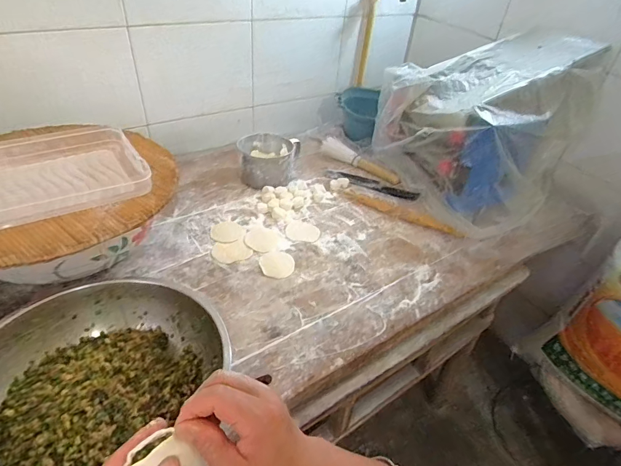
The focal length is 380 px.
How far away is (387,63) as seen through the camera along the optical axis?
5.013 ft

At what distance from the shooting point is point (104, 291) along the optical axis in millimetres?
562

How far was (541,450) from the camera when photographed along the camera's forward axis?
1253 mm

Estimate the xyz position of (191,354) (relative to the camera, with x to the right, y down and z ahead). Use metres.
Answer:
(-0.177, 0.180, 0.567)

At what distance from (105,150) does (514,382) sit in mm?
1407

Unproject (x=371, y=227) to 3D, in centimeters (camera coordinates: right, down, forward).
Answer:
(14.0, -1.3, 87.4)

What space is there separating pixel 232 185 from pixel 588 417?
108.9cm

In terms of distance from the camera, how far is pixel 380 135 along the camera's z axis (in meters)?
0.988

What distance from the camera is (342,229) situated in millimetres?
864

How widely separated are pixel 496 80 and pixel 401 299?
567 millimetres

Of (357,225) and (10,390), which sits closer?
(10,390)

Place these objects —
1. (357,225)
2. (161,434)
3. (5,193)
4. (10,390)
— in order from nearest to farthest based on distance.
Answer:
(161,434)
(10,390)
(5,193)
(357,225)

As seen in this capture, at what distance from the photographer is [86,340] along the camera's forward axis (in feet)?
1.838

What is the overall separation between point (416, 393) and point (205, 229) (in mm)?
883

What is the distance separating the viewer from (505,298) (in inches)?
51.92

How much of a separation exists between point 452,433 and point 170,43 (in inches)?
54.94

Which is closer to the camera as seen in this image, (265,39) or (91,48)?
(91,48)

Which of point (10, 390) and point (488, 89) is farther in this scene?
point (488, 89)

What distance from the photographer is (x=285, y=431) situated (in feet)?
0.928

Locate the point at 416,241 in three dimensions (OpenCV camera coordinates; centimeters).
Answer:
(23.6, 2.0, 84.9)

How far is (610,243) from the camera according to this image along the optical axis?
101.0 cm

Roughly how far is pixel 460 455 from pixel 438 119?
101.4 cm

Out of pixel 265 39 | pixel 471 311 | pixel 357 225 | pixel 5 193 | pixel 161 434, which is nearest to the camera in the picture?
pixel 161 434
